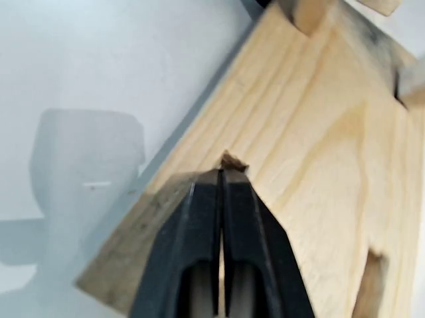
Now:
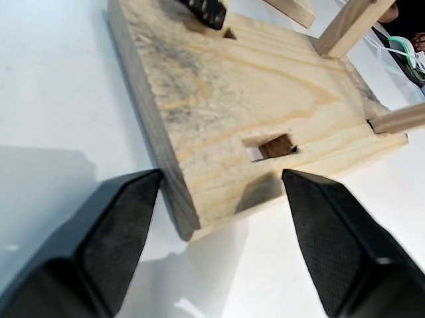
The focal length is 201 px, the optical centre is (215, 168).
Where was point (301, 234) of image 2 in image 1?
on the gripper
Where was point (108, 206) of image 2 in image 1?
on the gripper
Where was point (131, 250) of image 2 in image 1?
on the gripper
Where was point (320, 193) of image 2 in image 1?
on the gripper
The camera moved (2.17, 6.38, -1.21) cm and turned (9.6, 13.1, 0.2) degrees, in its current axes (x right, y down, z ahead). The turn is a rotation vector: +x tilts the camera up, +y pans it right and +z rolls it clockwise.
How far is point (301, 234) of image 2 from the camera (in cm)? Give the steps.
In image 1: it moves with the camera, so can't triangulate
Depth: about 8.0 cm
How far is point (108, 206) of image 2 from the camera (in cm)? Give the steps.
In image 1: it moves with the camera, so can't triangulate
Depth: about 6.0 cm
